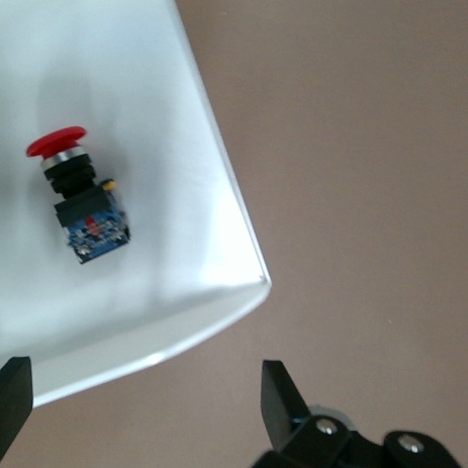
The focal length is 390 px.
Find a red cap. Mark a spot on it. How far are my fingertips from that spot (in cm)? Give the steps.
Where the fingertips would meet: at (150, 369), depth ≈ 16.4 cm
Red cap: at (63, 139), depth ≈ 25.2 cm
Forward = object depth - fingertip depth = 25.2 - 16.4 = 8.8 cm
Right of the fingertips ≈ -6.2 cm
Down from the fingertips ≈ -11.6 cm
Distance = sqrt(forward^2 + right^2 + down^2) = sqrt(8.8^2 + (-6.2)^2 + (-11.6)^2) = 15.8 cm
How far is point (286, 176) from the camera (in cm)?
40.2
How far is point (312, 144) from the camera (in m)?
0.399
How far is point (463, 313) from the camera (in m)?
0.411
